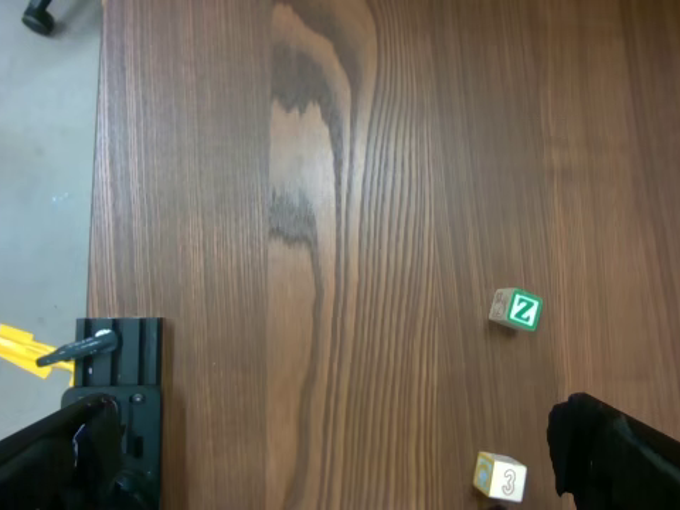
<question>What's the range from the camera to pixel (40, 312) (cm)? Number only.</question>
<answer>36.2</answer>
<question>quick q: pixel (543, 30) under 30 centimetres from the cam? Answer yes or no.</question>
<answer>no</answer>
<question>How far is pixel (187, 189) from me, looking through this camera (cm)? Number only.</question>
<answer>39.2</answer>
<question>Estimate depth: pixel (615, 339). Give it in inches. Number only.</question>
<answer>17.5</answer>
